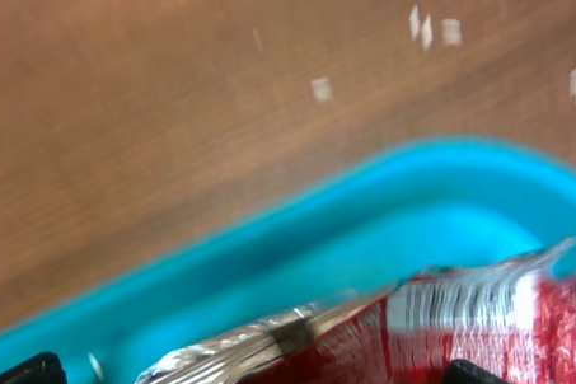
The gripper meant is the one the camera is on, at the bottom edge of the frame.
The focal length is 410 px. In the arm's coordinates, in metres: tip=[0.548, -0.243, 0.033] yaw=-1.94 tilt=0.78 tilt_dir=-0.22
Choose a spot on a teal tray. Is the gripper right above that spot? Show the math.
Teal tray: pixel (458, 201)
Where the gripper would land: (266, 373)
Gap right in the image ≈ 0.061 m
Gap up in the image ≈ 0.051 m
Image right, in the arm's axes = (cos(yaw), sin(yaw)) = (cos(-1.94), sin(-1.94)) = (-0.361, -0.933)
Image up, in the arm's axes = (-sin(yaw), cos(yaw)) = (0.933, -0.361)
Move = gap right × image right + gap up × image up = 0.061 × (-0.361, -0.933) + 0.051 × (0.933, -0.361) = (0.026, -0.075) m
New position = tip + move = (0.548, -0.243) + (0.026, -0.075) = (0.574, -0.318) m
Distance to move = √(0.026² + (-0.075)²) = 0.079 m
Lined up (within 0.02 m)? 0.079 ≥ 0.02, so no
